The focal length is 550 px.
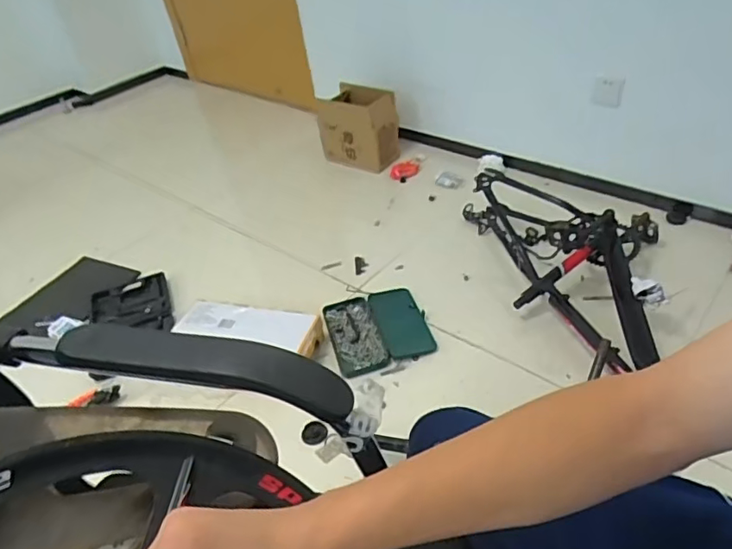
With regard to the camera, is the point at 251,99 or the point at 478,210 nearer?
the point at 478,210

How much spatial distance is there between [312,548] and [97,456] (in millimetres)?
243

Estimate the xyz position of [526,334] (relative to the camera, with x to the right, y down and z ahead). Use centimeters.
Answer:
(43.7, 16.3, 147.8)

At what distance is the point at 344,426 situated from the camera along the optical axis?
0.52 m

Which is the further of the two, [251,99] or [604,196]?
[251,99]

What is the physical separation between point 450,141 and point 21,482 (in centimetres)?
179.9

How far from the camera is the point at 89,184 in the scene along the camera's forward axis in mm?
2142

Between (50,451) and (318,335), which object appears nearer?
(50,451)

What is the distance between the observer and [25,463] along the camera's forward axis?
1.450 feet

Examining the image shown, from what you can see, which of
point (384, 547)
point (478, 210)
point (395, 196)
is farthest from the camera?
point (395, 196)

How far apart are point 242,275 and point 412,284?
532 mm

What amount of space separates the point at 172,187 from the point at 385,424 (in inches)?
49.27

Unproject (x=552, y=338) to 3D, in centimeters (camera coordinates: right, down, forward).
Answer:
(51.0, 17.5, 147.3)

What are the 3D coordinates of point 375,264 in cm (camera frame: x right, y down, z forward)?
(3.1, -2.9, 160.2)

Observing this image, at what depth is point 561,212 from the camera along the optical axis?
5.015ft

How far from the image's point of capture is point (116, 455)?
472 mm

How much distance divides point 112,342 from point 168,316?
1.05m

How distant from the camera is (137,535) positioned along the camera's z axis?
18.93 inches

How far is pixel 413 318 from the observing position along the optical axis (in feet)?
4.68

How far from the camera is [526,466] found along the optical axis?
0.34 metres

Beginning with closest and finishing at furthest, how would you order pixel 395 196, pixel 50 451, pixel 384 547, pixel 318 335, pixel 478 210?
pixel 384 547, pixel 50 451, pixel 318 335, pixel 478 210, pixel 395 196

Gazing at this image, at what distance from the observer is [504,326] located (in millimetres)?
1486

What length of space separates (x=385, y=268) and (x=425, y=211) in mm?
330
